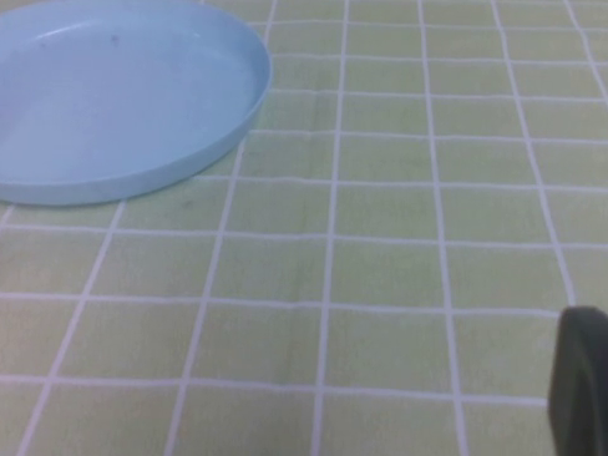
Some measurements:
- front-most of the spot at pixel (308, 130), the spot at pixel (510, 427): the spot at pixel (510, 427)
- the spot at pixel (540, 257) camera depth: 31.1 cm
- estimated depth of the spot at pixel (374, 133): 37.4 cm
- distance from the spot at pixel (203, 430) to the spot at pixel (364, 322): 7.2 cm
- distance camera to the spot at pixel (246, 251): 31.7 cm
